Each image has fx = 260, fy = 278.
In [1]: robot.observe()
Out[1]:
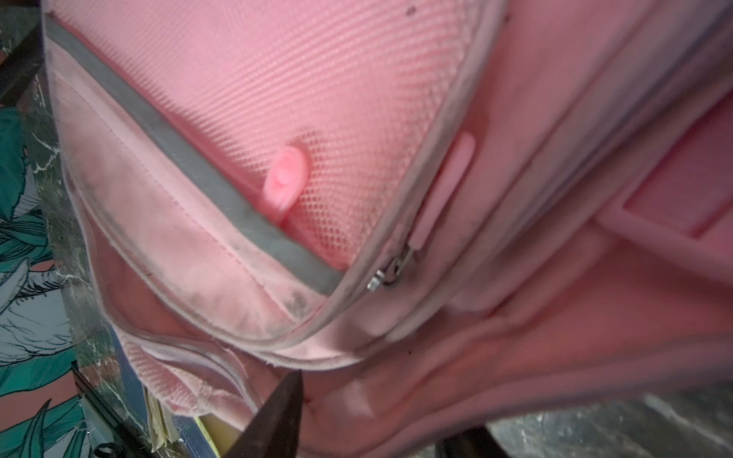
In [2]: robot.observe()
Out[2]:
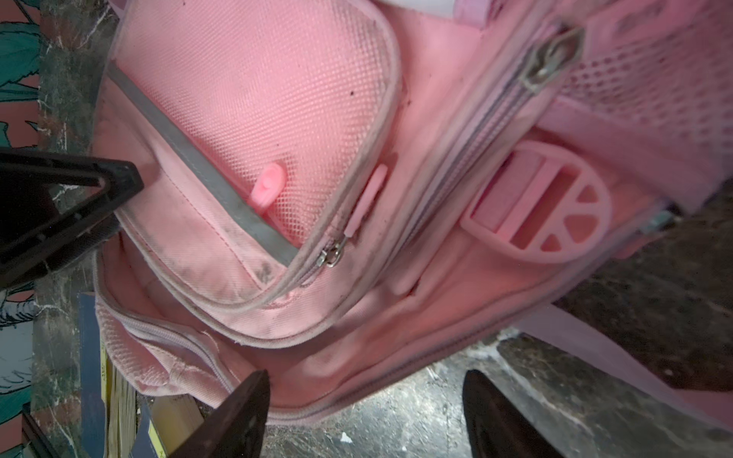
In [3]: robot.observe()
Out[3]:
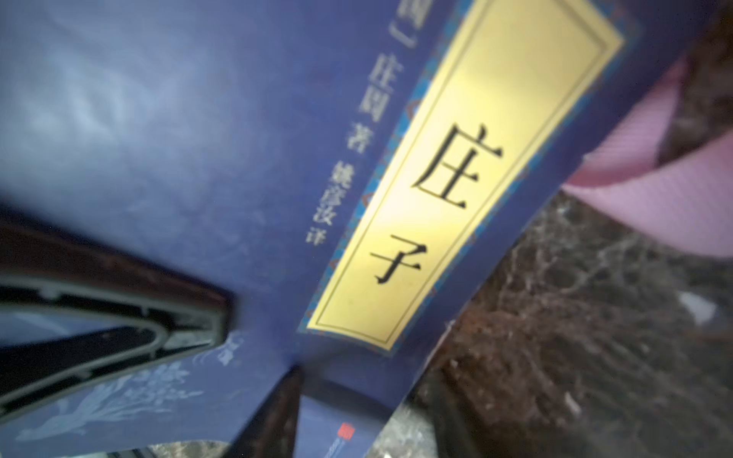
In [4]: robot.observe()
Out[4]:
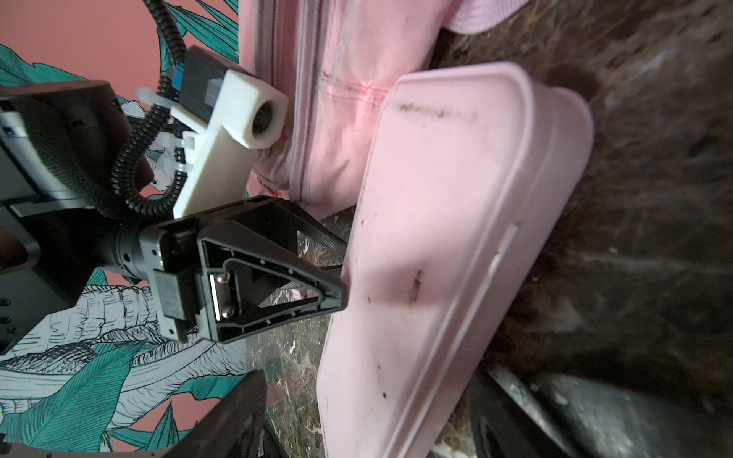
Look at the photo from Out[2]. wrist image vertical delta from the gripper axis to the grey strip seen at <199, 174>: up: 6 centimeters
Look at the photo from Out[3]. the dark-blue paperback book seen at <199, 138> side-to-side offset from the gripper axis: left: 3 centimeters
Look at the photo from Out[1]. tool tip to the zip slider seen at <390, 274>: 5 centimeters
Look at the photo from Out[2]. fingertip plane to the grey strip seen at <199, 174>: 7 centimeters
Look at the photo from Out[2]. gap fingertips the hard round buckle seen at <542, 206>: 8 centimeters
